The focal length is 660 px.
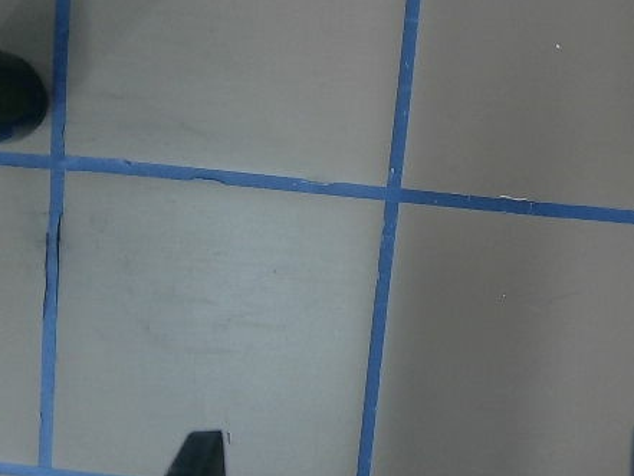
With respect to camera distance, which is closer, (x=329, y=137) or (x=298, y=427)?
(x=329, y=137)

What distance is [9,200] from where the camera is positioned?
50.0 centimetres

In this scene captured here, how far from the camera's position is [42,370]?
0.520 metres

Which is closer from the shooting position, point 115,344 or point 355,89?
point 355,89

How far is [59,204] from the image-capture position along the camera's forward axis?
19.55 inches

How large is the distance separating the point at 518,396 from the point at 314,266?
7.00 inches

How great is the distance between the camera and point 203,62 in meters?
0.468

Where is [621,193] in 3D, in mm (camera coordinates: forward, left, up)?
(452, -215, 31)

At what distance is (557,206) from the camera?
18.05 inches

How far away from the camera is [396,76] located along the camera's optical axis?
1.493 ft

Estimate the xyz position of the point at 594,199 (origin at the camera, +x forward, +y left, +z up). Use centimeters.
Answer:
(45.5, -19.6, 2.7)

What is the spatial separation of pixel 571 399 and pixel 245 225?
10.64 inches

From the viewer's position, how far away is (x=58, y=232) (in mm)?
501

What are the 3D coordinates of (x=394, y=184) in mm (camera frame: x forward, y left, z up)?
(468, -55, 38)

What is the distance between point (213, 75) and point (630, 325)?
0.347 m

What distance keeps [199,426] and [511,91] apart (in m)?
0.335

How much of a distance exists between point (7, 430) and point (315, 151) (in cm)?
31.5

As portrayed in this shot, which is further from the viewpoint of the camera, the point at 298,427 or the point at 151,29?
the point at 298,427

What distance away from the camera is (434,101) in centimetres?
45.5

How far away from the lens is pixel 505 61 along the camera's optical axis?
1.460ft

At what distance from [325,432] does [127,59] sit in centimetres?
30.5
